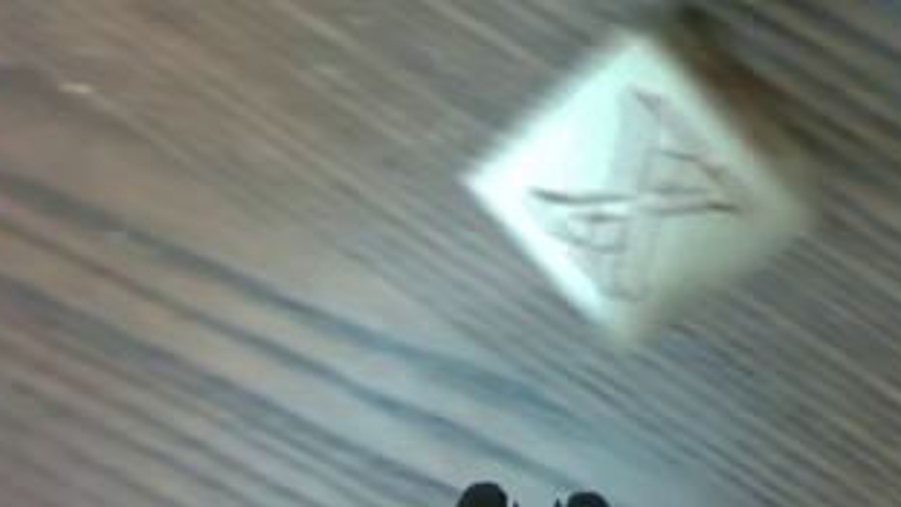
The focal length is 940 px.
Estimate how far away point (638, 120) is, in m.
0.11
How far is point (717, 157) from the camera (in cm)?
10.9
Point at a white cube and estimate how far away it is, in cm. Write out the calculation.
Location: (641, 183)
Endpoints: (563, 81), (739, 277)
Span in the image = sqrt((739 - 563)**2 + (277 - 81)**2) = 263 px
Actual span ~ 3.1 cm
Depth = focal length * actual span / span in the image = 940 * 3.1 / 263 = 11.1 cm
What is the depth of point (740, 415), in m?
0.15
